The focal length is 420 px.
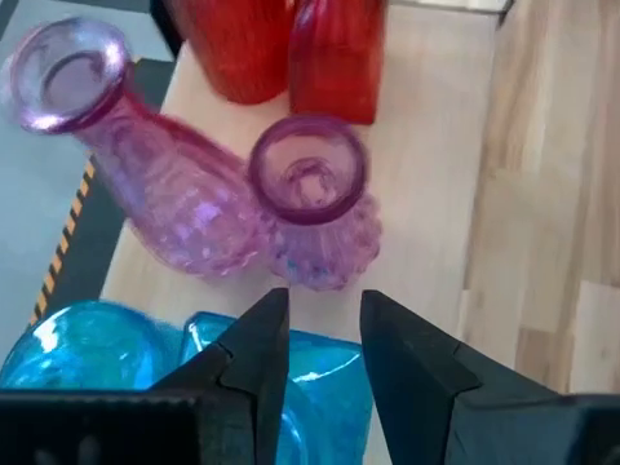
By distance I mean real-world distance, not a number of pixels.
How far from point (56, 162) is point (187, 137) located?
4.739ft

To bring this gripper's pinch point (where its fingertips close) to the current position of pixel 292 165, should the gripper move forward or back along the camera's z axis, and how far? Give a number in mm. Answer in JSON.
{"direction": "forward", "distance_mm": 24}

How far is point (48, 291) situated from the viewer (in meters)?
1.220

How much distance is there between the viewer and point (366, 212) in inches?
7.25

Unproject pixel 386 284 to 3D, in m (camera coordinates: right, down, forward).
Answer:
(0.041, 0.028, 0.227)

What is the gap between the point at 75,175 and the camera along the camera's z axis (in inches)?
52.22

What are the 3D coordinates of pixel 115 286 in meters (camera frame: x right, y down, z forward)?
(-0.112, 0.031, 0.236)

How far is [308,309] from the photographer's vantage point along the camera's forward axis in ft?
0.741

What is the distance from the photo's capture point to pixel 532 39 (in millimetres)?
424

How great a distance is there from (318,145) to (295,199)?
0.019 m

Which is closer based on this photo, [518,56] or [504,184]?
[504,184]

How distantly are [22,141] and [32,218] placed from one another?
0.973ft

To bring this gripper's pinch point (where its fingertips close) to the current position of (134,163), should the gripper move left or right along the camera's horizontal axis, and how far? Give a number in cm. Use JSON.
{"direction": "left", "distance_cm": 6.7}

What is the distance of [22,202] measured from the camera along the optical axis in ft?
4.319

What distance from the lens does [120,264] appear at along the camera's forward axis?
239mm

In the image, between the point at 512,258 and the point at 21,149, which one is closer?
the point at 512,258

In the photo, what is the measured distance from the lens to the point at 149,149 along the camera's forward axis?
0.143 metres

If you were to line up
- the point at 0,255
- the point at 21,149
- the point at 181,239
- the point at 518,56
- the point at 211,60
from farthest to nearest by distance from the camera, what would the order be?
the point at 21,149 → the point at 0,255 → the point at 518,56 → the point at 211,60 → the point at 181,239

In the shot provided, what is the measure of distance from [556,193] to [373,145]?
0.228 m

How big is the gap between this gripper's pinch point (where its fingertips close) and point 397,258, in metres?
0.127

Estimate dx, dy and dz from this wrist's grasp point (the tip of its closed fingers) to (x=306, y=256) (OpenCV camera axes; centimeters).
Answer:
(-0.7, -1.0, 6.3)

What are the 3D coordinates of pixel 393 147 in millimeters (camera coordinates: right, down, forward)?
(48, -49, 246)

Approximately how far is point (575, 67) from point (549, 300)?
22.9cm

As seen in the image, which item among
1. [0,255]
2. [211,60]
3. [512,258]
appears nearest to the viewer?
[211,60]

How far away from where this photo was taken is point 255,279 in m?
0.231

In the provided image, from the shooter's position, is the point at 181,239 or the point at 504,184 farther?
the point at 504,184

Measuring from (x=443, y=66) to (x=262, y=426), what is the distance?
0.816ft
